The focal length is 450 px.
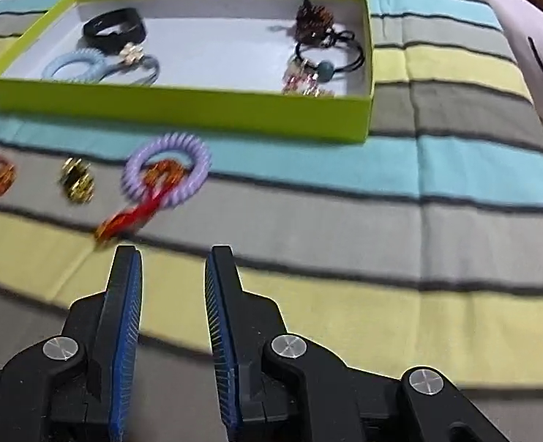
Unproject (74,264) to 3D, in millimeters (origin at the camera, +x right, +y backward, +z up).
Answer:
(-102, -221, -25)

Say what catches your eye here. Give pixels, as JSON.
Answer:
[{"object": "lilac tie", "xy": [168, 168]}]

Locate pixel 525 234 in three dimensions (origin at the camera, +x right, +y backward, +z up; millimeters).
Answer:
(143, -222, -13)

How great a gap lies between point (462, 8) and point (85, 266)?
387mm

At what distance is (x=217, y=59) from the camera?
0.329 m

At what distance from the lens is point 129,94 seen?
0.868 ft

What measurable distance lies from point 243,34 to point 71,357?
1.080ft

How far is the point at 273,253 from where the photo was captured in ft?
0.740

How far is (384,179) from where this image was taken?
0.252 metres

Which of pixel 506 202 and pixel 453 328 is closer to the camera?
pixel 453 328

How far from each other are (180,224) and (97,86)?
0.110 metres

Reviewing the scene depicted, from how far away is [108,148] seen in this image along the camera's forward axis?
27.3 centimetres

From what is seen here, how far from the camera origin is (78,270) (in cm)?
21.8

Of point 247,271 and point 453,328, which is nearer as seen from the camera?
point 453,328

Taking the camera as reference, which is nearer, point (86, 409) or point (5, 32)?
point (86, 409)

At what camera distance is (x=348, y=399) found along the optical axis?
73 millimetres

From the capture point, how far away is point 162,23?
368 mm

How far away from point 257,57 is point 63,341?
292 millimetres
